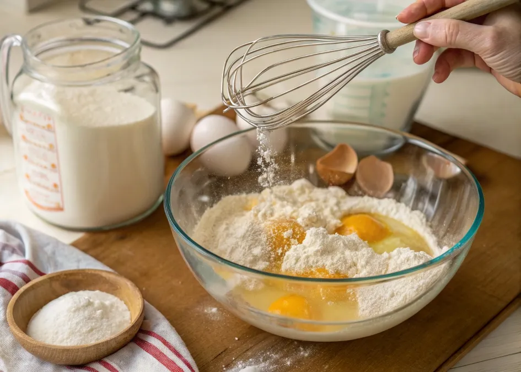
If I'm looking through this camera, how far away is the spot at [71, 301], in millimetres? 689
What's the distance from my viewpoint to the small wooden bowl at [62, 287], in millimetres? 720
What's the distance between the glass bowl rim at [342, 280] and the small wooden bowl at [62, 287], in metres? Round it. 0.23
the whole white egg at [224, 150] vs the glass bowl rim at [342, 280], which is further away whole white egg
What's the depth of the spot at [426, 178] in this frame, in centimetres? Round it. 80
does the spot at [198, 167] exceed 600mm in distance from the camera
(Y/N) Y
